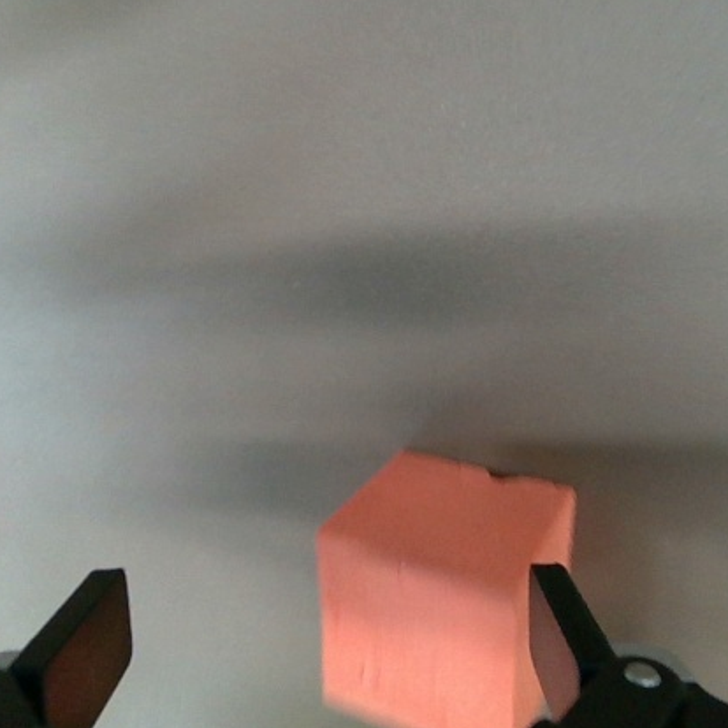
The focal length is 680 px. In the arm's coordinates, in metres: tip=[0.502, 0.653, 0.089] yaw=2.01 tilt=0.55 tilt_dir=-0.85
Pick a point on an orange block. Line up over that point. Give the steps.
Orange block: pixel (428, 553)
Spot straight below the gripper: (471, 444)
Offset right in the image: about 0.010 m, ignoring height (the point only appears left of the landing spot because of the viewpoint)
Offset up in the image: about -0.008 m
Image right, in the arm's axes = (cos(yaw), sin(yaw)) = (cos(2.01), sin(2.01)) = (-0.425, 0.905)
Image up, in the arm's axes = (-sin(yaw), cos(yaw)) = (-0.905, -0.425)
Move = offset right * image right + offset up * image up = 0.010 * (-0.425, 0.905) + (-0.008) * (-0.905, -0.425) = (0.003, 0.012) m
Goal = tip + move = (0.502, 0.653) + (0.003, 0.012) = (0.505, 0.665) m
Length of the move = sqrt(0.003^2 + 0.012^2) = 0.012 m
Lined up before moving (within 0.02 m)? 0.012 < 0.02, so yes
